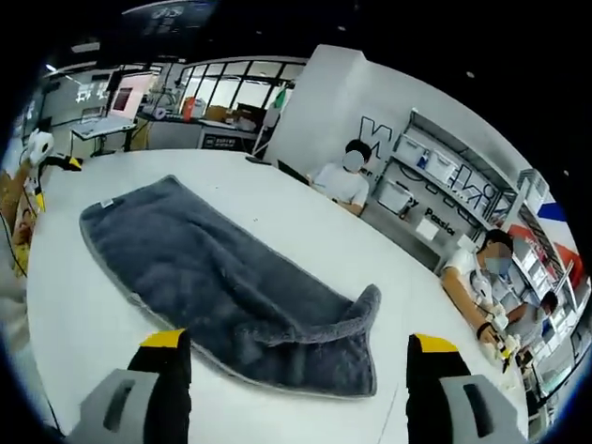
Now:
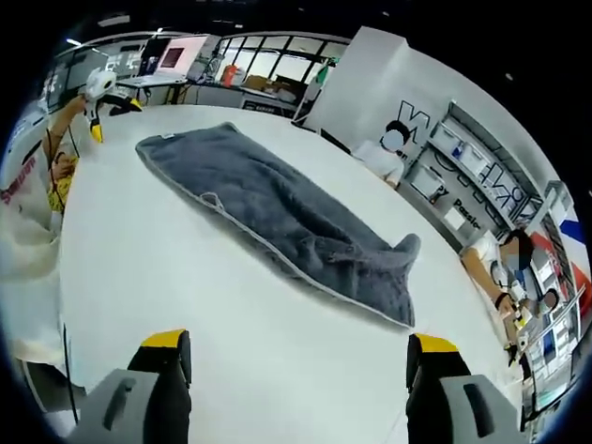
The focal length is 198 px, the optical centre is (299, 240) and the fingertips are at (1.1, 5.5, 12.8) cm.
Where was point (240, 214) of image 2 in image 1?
[170, 304]
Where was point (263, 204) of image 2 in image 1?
[195, 285]
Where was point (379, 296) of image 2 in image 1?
[332, 372]
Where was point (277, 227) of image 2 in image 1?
[209, 315]
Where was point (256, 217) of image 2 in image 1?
[187, 305]
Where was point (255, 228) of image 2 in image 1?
[184, 322]
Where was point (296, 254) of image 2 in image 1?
[229, 346]
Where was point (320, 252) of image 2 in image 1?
[256, 340]
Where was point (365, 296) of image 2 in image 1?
[313, 377]
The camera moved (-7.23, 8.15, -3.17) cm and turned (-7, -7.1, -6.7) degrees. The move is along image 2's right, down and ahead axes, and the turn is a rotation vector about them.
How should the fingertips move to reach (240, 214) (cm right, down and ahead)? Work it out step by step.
In image 1: (170, 304)
Lens distortion: too large to triangulate
Depth by eye ≈ 28.8 cm
Right of the camera ≈ -9.0 cm
Down from the camera ≈ -4.0 cm
From the fingertips = (right, down, depth) - fingertips = (-9.0, -4.0, 28.8) - (1.1, 5.5, 12.8) = (-10.1, -9.5, 16.0) cm
Is that point where the fingertips would close? no
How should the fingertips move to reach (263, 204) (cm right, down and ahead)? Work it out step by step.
In image 1: (195, 285)
Lens distortion: too large to triangulate
Depth by eye ≈ 33.1 cm
Right of the camera ≈ -6.3 cm
Down from the camera ≈ -6.3 cm
From the fingertips = (right, down, depth) - fingertips = (-6.3, -6.3, 33.1) - (1.1, 5.5, 12.8) = (-7.4, -11.8, 20.3) cm
Is that point where the fingertips would close? no
